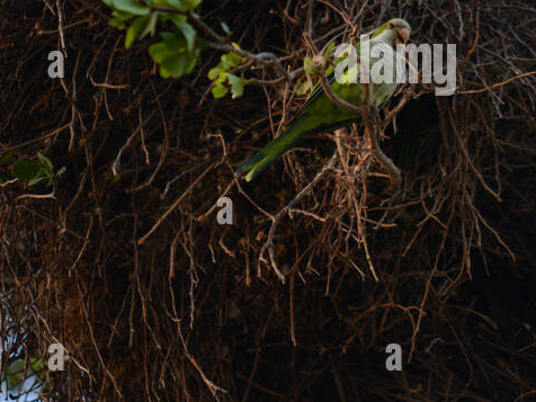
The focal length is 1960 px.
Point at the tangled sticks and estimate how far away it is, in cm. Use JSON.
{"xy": [340, 251], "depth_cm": 232.1}
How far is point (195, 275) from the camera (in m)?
2.368
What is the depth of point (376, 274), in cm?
239.1
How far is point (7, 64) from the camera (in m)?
2.496
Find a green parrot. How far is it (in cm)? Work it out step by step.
Position in the image: (341, 89)
Endpoints: (243, 179), (409, 32)
Apparent span = √((409 − 243)² + (179 − 32)²) = 222 px
Physical span ≈ 25.0 cm
Distance from the camera = focal length × physical span / apparent span = 1960 × 25.0 / 222 = 220.7 cm
